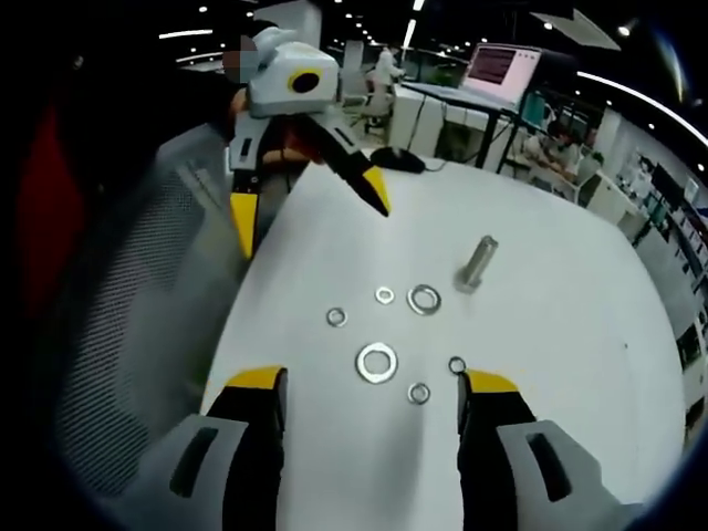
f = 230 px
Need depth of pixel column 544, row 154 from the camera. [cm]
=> 139.9 cm.
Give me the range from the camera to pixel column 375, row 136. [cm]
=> 247.8 cm.
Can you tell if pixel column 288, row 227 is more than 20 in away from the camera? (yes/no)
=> No.
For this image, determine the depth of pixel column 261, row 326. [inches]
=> 7.8 in.
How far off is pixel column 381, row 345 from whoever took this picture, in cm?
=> 19.5 cm.
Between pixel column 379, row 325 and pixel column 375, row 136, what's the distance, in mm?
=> 2811 mm.
